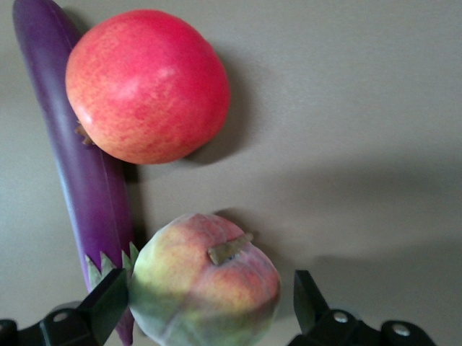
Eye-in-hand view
Which way is the peach at pixel x=206, y=277 from the fingertips, left or right, and how far? -> 0.002 m left
